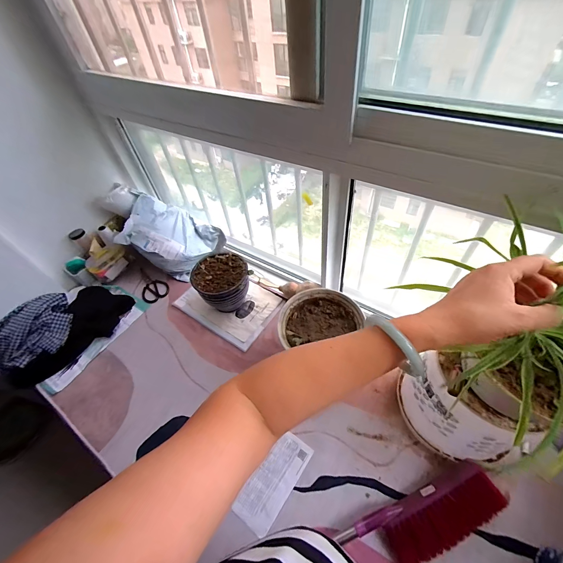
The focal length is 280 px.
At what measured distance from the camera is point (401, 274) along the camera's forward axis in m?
0.838

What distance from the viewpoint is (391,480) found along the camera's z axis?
0.652 meters

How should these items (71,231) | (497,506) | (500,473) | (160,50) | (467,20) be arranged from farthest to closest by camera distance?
(71,231) > (160,50) > (500,473) > (497,506) > (467,20)

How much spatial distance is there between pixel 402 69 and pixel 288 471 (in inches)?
34.33

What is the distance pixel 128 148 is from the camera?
3.492 ft

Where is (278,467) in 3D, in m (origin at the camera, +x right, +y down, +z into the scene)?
(-0.007, 0.457, 0.686)

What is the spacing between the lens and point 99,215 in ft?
3.641

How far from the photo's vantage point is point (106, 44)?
938 mm

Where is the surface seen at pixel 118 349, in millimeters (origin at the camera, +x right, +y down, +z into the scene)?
(-536, 225, 922)

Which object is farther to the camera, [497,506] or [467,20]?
[497,506]

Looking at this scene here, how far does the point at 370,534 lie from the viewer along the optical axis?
22.88 inches

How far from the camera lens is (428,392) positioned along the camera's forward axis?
1.937 ft

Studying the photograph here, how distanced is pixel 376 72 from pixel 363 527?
0.865 metres

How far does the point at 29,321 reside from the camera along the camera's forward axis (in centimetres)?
90.1

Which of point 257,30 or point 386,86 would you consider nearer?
point 386,86

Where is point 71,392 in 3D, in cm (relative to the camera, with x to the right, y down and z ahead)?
(-63.6, 33.7, 84.6)

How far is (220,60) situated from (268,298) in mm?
696

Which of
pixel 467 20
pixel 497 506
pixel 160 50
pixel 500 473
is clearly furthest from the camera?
pixel 160 50

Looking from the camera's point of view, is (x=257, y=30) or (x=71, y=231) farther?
(x=71, y=231)

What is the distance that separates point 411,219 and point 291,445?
2.154 feet

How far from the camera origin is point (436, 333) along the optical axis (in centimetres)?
26.5

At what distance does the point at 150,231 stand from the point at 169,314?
1.005ft

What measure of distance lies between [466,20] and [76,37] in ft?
3.272
